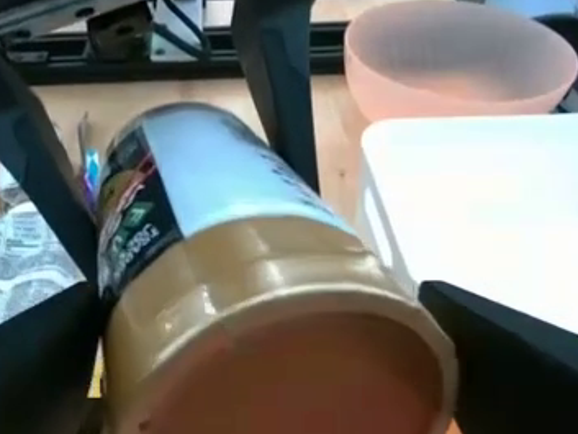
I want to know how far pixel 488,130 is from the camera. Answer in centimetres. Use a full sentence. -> The distance between the lens and pixel 488,130 is 35.6 centimeters.
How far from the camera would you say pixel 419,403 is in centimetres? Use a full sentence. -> The camera is separated from pixel 419,403 by 9.0 centimeters.
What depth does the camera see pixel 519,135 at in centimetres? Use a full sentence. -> The estimated depth of pixel 519,135 from the camera is 36.2 centimeters.
